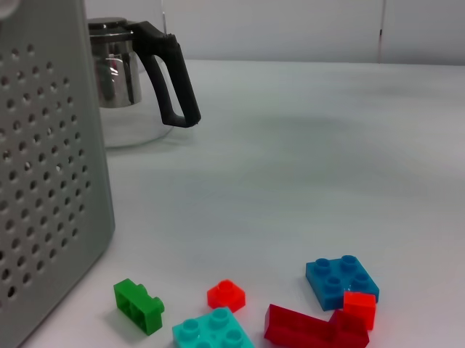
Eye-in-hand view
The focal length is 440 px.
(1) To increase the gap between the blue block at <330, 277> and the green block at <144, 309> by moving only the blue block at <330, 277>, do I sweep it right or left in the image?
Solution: Right.
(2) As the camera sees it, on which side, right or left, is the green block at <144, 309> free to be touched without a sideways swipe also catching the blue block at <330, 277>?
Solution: Left.
